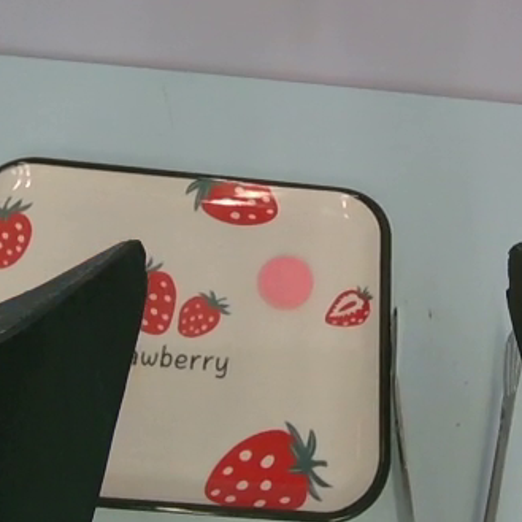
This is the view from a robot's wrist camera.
Q: How far does the TCP still need to travel forward to reach the level of the strawberry tray at column 256, row 403 in cm? Round it. Tell me briefly.
A: It's 9 centimetres.
Q: You're trying to reach the strawberry tray at column 256, row 403. Move left or right? Tell me briefly.
A: The strawberry tray at column 256, row 403? left.
